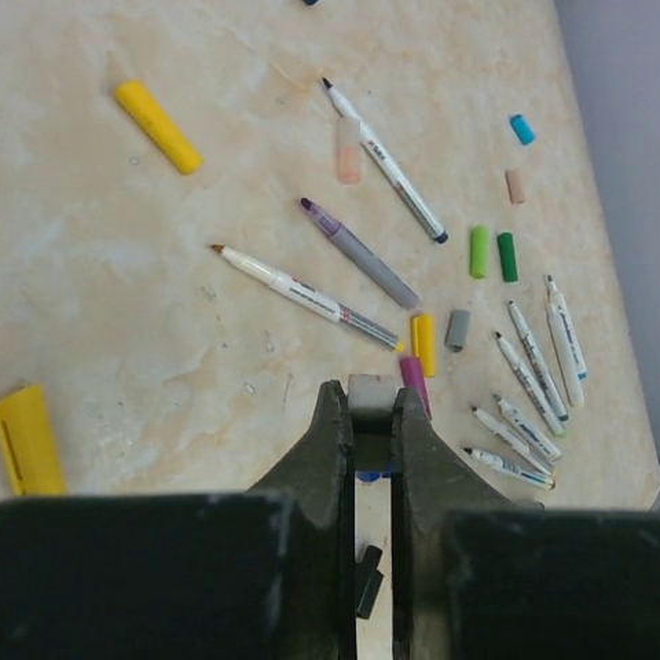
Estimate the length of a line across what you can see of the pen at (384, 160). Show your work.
Physical size ≈ 13.3 cm
Opposite edges: (323, 78), (444, 241)
Size in pixels = √((444 - 323)² + (241 - 78)²) = 203 px
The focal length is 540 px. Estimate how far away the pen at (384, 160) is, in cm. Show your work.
Distance from the camera = focal length · physical size / size in pixels = 540 · 13.3 / 203 = 35.4 cm
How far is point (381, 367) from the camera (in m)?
0.319
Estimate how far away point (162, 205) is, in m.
0.228
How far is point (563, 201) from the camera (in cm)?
60.5
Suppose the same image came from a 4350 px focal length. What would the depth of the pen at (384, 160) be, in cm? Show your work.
Distance from the camera = focal length · physical size / size in pixels = 4350 · 13.3 / 203 = 285.0 cm
